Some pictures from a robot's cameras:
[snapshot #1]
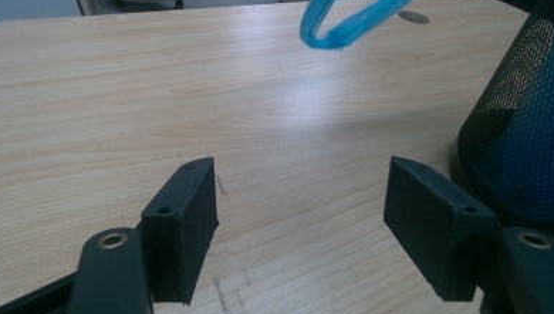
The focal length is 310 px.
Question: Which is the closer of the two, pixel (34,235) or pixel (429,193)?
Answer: pixel (429,193)

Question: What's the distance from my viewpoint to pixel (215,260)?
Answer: about 6.8 inches

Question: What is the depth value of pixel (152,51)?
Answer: about 12.6 inches

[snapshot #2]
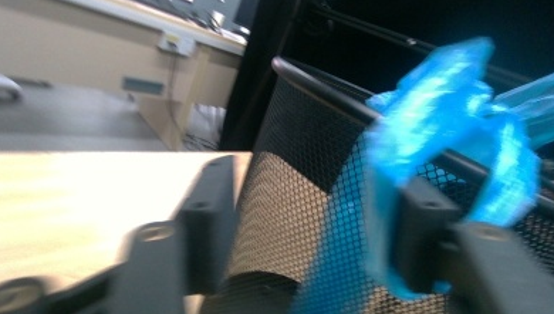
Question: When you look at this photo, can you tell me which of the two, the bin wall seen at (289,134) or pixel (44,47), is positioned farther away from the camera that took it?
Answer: pixel (44,47)

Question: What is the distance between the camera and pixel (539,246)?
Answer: about 5.3 inches

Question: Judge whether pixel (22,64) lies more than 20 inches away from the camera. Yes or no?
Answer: yes

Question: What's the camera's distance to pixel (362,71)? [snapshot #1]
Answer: about 13.4 inches

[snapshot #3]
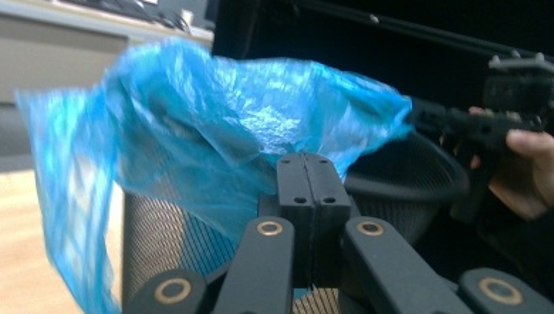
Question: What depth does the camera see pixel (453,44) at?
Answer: about 41.7 inches

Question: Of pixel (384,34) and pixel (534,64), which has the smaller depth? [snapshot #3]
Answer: pixel (534,64)

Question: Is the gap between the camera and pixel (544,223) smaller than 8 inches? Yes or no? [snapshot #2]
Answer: yes

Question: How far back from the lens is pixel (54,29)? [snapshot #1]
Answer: about 13.1 inches

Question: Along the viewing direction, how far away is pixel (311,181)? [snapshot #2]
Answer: about 6.8 inches

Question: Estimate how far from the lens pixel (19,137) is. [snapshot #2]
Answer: about 54.1 inches

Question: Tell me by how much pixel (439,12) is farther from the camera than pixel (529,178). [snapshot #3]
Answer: about 30.5 inches

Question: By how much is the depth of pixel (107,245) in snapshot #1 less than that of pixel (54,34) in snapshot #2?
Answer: 44.4 inches

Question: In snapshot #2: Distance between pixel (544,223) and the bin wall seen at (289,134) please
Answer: about 4.9 inches

